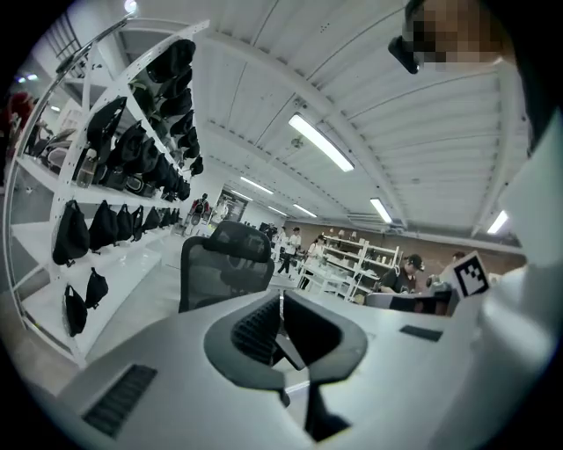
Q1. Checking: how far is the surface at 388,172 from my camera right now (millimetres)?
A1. It's about 2000 mm away.

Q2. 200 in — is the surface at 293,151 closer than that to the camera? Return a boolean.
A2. True

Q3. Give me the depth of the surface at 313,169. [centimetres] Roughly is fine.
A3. About 307 cm.

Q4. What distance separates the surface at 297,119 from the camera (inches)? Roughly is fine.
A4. The surface at 297,119 sits about 55 in away.

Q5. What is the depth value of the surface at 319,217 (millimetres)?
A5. I'd estimate 5128 mm.

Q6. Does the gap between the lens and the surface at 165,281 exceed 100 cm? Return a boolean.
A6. True

